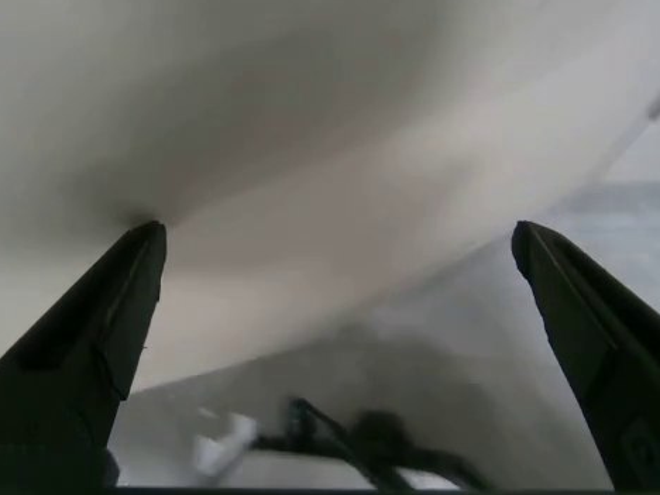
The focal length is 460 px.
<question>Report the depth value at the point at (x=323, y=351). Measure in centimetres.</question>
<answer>approximately 74.9 centimetres</answer>
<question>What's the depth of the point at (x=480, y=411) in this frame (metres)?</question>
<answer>approximately 0.661 metres</answer>
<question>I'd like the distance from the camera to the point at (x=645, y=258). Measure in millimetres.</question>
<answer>approximately 616 millimetres</answer>
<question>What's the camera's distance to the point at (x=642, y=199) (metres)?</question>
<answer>approximately 0.621 metres</answer>
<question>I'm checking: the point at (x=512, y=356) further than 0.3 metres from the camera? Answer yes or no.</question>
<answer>yes</answer>
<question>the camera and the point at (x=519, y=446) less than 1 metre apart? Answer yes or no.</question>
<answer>yes</answer>
